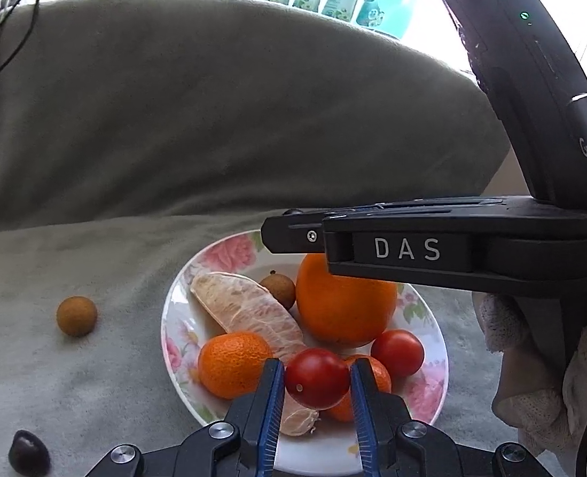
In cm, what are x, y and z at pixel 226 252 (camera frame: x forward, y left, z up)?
(22.4, 4.7, -0.9)

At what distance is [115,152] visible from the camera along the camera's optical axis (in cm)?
25.6

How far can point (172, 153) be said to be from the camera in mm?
279

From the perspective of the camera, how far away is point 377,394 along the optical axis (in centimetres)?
9.1

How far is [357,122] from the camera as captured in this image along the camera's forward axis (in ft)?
1.04

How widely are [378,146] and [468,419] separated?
0.28 m

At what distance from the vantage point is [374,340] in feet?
0.62

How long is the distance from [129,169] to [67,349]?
0.560ft

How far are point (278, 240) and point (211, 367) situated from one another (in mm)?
69

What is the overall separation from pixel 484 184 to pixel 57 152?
1.710 ft

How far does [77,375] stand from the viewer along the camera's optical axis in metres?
0.15

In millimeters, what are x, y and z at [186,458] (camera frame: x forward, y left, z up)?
(62, 27, -51)

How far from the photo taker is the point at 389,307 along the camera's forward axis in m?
0.19

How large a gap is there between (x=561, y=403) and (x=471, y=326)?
0.20m

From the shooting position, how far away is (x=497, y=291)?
0.219 feet

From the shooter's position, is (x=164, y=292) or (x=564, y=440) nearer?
(x=564, y=440)

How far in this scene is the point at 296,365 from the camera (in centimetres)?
11.5

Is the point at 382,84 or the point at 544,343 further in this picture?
the point at 382,84

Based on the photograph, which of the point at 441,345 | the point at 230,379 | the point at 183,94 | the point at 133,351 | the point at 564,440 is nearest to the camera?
the point at 564,440

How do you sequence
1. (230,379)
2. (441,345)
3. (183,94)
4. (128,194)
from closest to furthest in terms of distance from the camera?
(230,379), (441,345), (183,94), (128,194)

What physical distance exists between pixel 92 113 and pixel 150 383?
21.8cm

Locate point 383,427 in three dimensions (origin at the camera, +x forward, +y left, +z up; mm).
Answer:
(74, -24, -50)
